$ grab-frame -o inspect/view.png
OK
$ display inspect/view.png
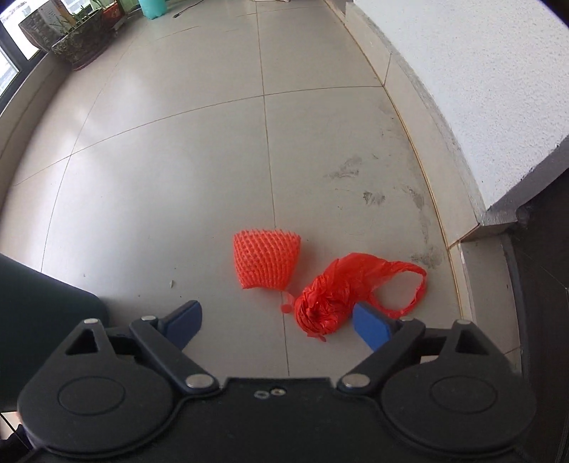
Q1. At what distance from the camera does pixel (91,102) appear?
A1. 25.4 inches

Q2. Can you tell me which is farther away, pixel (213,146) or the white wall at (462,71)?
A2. Pixel (213,146)

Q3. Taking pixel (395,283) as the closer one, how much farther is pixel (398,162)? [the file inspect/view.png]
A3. 2.7 inches

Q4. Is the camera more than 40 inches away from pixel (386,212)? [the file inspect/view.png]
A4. No

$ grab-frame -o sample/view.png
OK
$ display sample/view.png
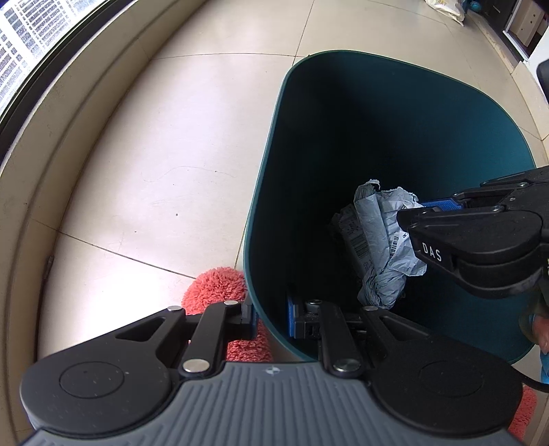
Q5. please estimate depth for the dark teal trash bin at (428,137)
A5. 9.1 inches

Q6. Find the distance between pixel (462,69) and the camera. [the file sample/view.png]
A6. 21.2 inches

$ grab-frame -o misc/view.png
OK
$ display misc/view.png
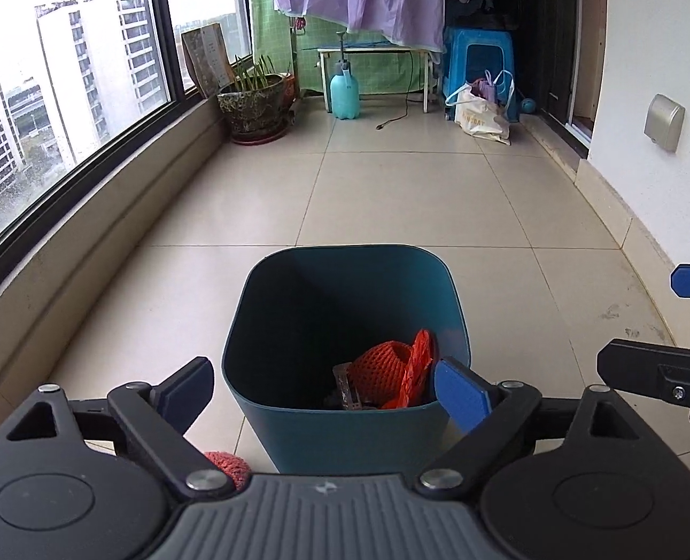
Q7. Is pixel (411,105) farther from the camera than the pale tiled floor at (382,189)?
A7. Yes

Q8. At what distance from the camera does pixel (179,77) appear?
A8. 49.0 inches

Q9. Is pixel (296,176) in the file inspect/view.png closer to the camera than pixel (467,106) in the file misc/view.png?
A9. Yes

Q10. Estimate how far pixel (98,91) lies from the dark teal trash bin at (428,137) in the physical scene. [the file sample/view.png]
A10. 28.0 inches

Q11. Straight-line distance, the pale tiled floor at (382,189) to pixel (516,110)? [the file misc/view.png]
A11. 34.5 inches

